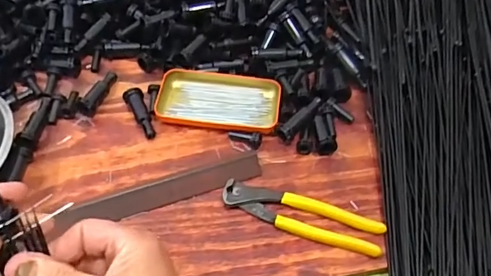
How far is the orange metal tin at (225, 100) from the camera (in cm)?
55.4
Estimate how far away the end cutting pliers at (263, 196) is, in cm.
46.8
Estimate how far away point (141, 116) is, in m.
0.53
